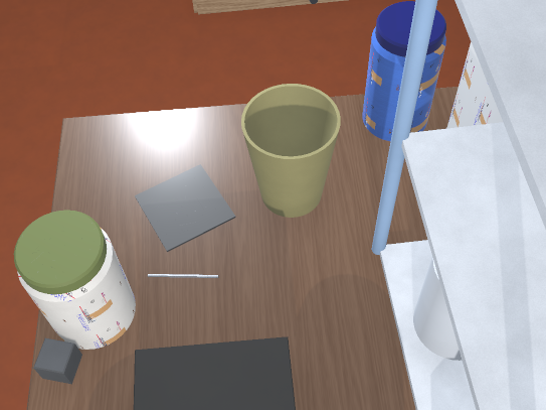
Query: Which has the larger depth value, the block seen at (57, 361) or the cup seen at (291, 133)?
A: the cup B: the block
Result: A
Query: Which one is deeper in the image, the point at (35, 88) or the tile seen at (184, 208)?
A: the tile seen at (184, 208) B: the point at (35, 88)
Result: B
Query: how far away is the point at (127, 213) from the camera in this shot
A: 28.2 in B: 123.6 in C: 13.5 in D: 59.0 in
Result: A
